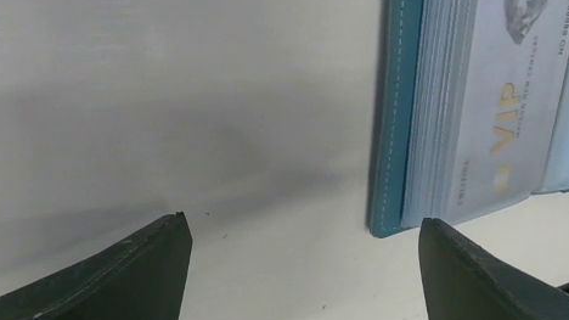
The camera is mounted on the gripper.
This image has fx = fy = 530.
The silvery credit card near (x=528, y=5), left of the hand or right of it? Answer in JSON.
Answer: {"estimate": "right"}
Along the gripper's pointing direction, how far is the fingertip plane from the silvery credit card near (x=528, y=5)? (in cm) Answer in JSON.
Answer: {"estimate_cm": 7.3}
